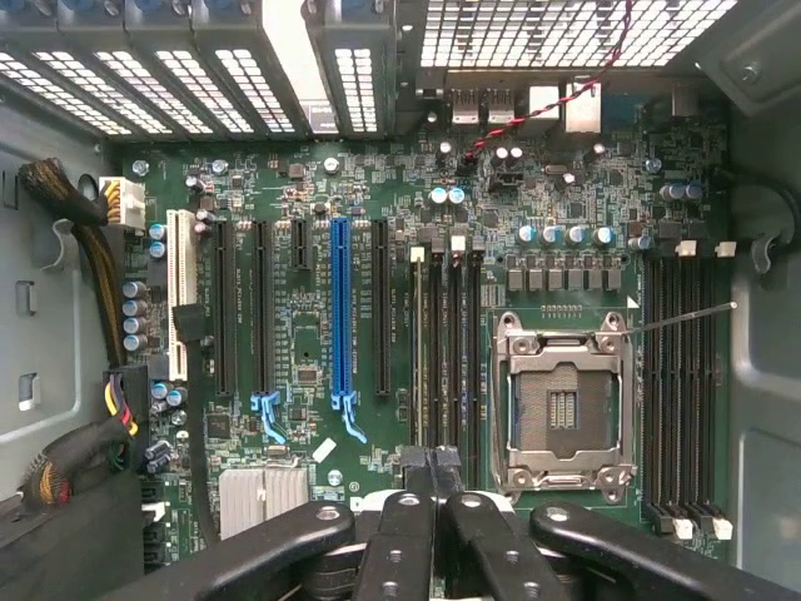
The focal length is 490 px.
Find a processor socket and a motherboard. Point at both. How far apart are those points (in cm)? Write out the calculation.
Processor socket: pixel (563, 420), depth: about 26.0 cm
Motherboard: pixel (402, 293), depth: about 26.1 cm
Offset across the image: about 10.9 cm
Depth offset = 26.1 - 26.0 = 0.1 cm
Total distance = sqrt(offset across the image^2 + depth offset^2) = sqrt(10.9^2 + 0.1^2) = 10.9 cm
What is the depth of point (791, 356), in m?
0.230
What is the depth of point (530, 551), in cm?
8.4
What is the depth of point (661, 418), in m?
0.263
